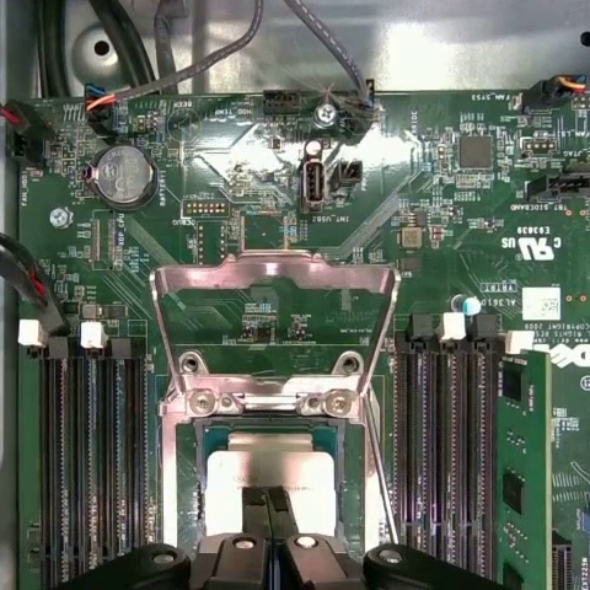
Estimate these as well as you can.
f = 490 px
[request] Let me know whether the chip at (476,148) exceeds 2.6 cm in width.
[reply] nope
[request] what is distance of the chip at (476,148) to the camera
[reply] Approximately 16.8 cm.
